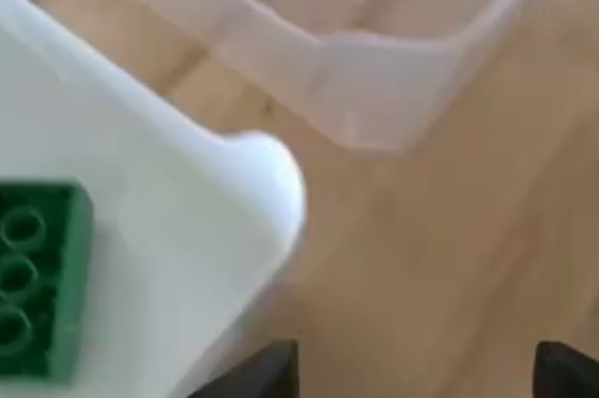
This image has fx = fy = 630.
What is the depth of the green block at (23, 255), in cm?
20.1
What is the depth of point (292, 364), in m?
0.098
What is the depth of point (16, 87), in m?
0.234
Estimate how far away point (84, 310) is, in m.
0.214
